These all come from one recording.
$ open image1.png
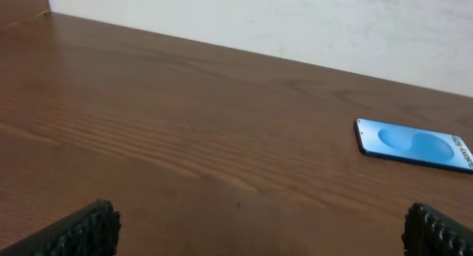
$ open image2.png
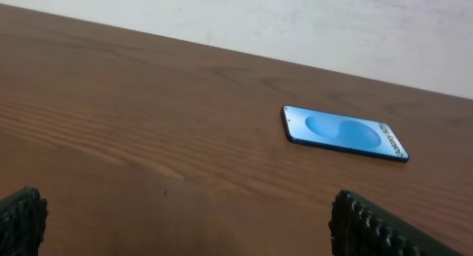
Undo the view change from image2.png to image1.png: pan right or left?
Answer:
right
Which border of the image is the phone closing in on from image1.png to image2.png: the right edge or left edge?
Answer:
left edge
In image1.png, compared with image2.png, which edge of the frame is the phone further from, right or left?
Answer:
left
